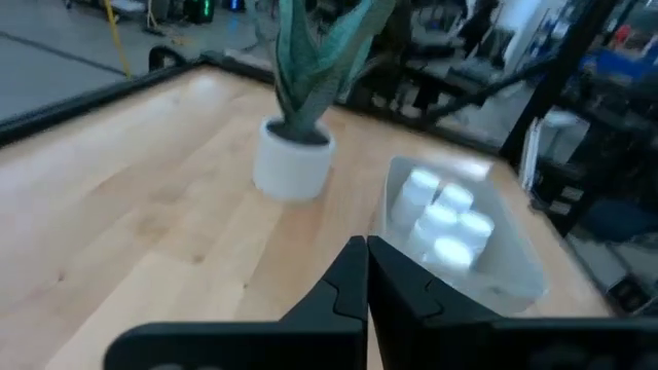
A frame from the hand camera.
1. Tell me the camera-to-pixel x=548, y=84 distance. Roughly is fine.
It's roughly 69 centimeters from the lens.
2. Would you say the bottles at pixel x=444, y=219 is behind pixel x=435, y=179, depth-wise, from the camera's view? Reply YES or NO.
NO
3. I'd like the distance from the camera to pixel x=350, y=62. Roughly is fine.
Estimated at 37 centimeters.
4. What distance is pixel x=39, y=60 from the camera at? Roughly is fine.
The depth is 237 centimeters.
